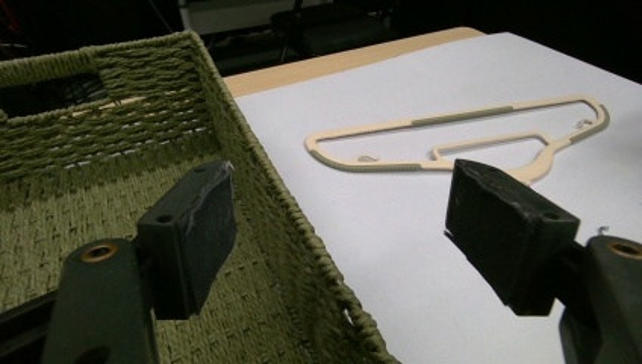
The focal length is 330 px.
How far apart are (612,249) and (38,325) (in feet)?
0.37

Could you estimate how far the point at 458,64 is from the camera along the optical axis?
543 mm

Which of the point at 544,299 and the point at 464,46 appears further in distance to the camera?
the point at 464,46

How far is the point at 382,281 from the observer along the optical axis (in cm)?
26.6

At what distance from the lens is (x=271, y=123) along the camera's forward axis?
1.357ft

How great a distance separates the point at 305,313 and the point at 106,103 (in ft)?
0.91

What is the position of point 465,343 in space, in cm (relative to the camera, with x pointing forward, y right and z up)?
(23.3, 10.3, -11.5)

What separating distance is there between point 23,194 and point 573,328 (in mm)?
417

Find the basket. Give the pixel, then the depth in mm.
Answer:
(74,137), 321 mm

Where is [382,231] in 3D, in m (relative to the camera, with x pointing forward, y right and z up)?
(0.300, 0.056, -0.045)

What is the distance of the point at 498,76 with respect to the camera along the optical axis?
518 millimetres

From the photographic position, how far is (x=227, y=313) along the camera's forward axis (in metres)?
0.24

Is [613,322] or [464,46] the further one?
[464,46]

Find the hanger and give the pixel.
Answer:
(455, 117)

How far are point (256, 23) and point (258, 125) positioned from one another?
5.061 ft

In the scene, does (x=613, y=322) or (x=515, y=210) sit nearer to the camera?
(x=613, y=322)

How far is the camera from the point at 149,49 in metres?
0.30

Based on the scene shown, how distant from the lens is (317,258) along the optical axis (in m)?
0.14

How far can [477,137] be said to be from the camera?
403mm
